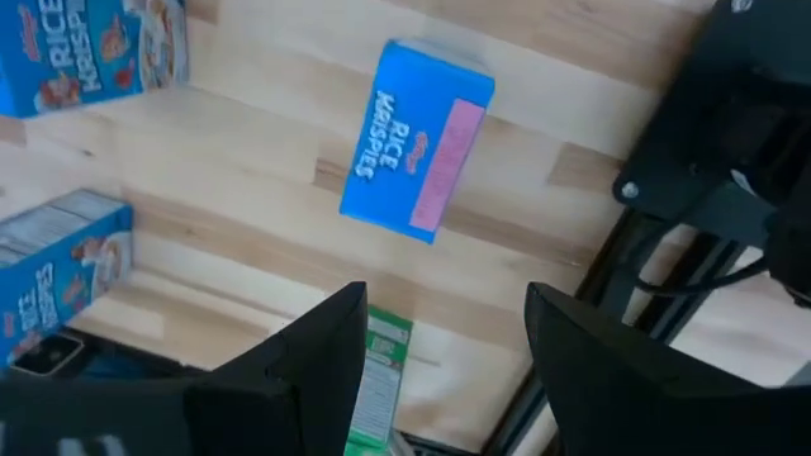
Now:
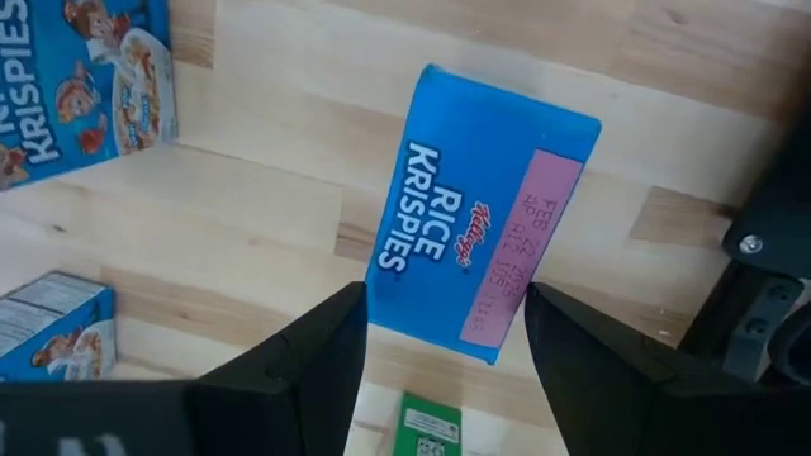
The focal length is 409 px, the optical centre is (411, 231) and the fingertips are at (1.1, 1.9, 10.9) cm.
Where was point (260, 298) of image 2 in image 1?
[253, 220]
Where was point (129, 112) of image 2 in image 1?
[152, 57]
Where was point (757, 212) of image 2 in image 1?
[636, 164]
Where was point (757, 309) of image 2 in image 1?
[634, 243]
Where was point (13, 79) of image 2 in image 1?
[73, 26]
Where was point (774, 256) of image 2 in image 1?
[650, 201]
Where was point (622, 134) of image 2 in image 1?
[540, 97]
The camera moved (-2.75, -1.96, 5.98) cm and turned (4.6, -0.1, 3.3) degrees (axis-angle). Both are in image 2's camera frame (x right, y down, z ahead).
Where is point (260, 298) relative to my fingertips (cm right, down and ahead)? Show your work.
Same point in image 1: (253, 220)
Lens distortion: small
Corrected for the turn = (253, 220) rotated by (-4.6, 0.1, -3.3) degrees = (254, 262)
Shift in y = 262 - 298 = -36 px
Pixels from centre = 262 - 231 = 31 px
Depth = (focal length · move down - pixels from centre · move ahead) / shift = (409 · (-1.96) - 31 · 5.98) / (-36) = (-801.64 - 185.38) / (-36) = -987.02 / (-36) = 27.4 cm
Right of the camera = (x - centre x) · depth / focal length = (260 - 411) · 27.4 / 409 = -10.1 cm
Down from the camera = (y - centre y) · depth / focal length = (298 - 231) · 27.4 / 409 = 4.5 cm
Offset = (right, down, depth) - fingertips = (-10.1, 4.5, 27.4) - (1.1, 1.9, 10.9) = (-11.2, 2.6, 16.5) cm
If I closed now, would that point be between the fingertips? no
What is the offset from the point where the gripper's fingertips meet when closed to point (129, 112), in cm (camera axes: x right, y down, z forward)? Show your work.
Same point in image 1: (152, 57)
Lens distortion: small
Corrected for the turn = (152, 57) rotated by (-4.6, 0.1, -3.3) degrees = (152, 109)
Shift in x = 152 - 129 = 23 px
Pixels from centre = 152 - 411 = -259 px
Depth = (focal length · move right - pixels from centre · move ahead) / shift = (409 · (-2.75) - (-259) · 5.98) / 23 = (-1124.75 - (-1548.82)) / 23 = 424.07 / 23 = 18.4 cm
Right of the camera ≈ -12.8 cm
Down from the camera ≈ -5.5 cm
Offset = (right, down, depth) - fingertips = (-12.8, -5.5, 18.4) - (1.1, 1.9, 10.9) = (-13.9, -7.4, 7.5) cm
If I closed now, would that point be between the fingertips? no
